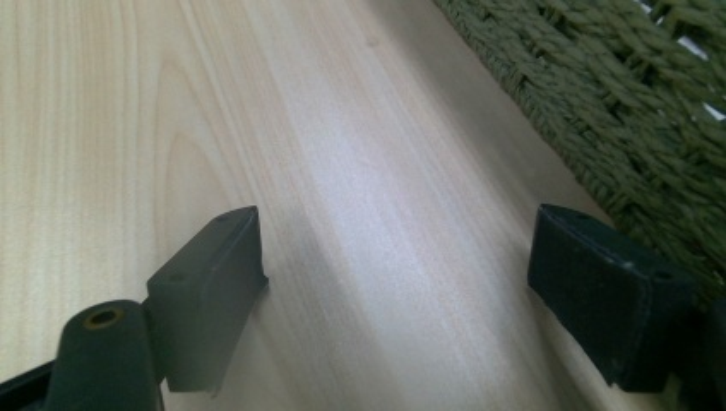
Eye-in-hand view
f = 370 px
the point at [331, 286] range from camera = 10.3 centimetres
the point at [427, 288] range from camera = 10.2 centimetres
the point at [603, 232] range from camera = 7.3 centimetres
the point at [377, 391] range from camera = 9.0 centimetres
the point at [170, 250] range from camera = 10.8 centimetres
